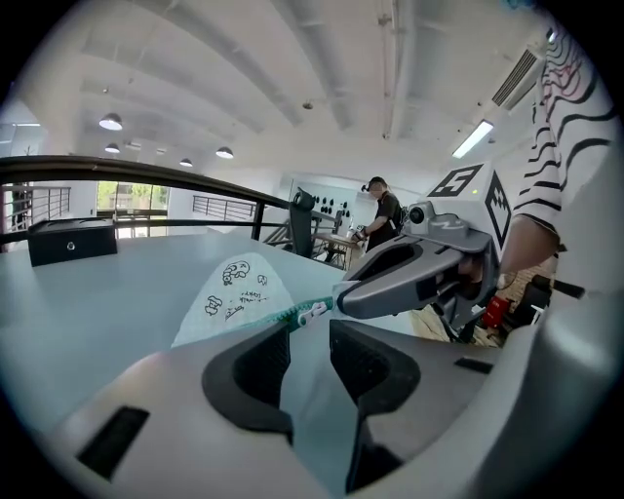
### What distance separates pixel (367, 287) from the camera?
11.0 centimeters.

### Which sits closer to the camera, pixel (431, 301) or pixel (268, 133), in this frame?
Pixel (431, 301).

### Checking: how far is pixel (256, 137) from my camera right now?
434.2 centimeters.

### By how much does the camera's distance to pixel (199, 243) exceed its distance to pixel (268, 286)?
26.1 centimeters.

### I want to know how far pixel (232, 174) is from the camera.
493.2 centimeters.

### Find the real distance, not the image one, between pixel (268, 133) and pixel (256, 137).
49.8 centimeters.

